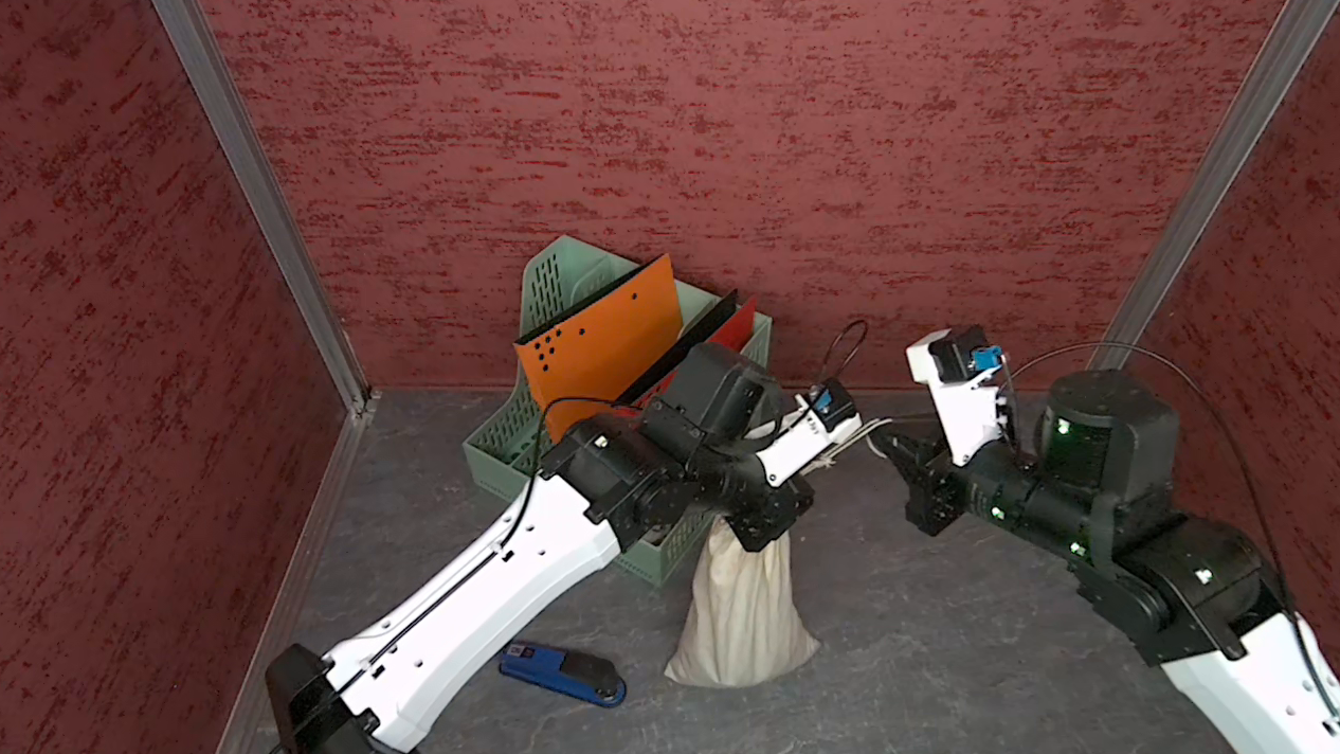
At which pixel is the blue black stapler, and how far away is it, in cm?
(594, 680), 92.4 cm
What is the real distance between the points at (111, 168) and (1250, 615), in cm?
100.0
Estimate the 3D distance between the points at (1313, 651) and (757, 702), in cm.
58.5
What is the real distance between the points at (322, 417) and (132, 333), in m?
0.43
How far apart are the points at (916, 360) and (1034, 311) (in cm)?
71.6
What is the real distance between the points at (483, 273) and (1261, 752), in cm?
100.4
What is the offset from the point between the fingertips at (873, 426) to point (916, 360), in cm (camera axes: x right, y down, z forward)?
0.7, -4.2, -9.5
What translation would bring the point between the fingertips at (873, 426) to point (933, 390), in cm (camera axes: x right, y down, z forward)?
1.7, -2.0, -10.3
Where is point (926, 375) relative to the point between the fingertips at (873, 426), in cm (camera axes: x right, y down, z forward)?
1.1, -3.0, -10.6
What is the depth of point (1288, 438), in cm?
86.2
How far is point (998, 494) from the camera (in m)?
0.53
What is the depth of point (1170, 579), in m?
0.43
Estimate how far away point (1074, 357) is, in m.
1.22
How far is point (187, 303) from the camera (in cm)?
85.6
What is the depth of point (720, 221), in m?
1.03
